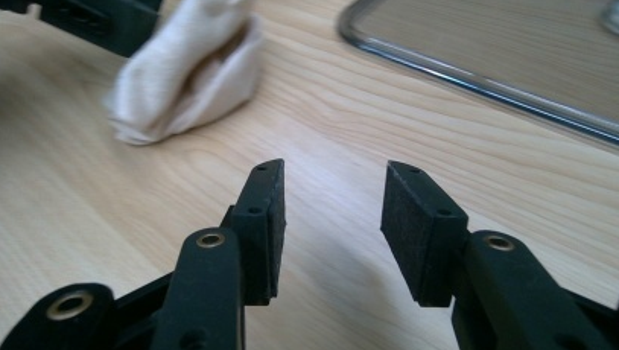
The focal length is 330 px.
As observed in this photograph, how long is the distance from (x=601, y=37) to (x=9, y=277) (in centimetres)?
30.9

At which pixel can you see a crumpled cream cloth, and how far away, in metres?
(189,73), 0.159 metres

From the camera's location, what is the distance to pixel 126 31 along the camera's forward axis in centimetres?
16.5

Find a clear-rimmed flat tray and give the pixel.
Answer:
(502, 63)

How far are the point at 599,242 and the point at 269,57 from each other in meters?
0.18

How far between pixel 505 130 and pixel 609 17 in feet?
0.38

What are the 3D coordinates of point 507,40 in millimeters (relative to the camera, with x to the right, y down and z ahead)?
(114, -77, 189)

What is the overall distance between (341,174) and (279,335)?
0.07 metres

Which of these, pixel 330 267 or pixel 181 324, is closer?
pixel 181 324

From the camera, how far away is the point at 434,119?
159 millimetres

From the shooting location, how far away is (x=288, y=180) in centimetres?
14.5

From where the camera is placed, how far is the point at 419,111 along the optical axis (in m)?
0.16

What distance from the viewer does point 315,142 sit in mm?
157

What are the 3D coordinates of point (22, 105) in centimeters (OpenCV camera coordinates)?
(-16.8, -4.0, 19.1)

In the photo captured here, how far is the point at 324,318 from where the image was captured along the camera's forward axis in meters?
0.11

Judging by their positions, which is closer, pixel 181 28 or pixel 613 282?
pixel 613 282

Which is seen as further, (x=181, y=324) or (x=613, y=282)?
(x=613, y=282)

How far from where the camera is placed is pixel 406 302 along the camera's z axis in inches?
4.42

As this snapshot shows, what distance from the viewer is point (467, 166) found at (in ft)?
0.47
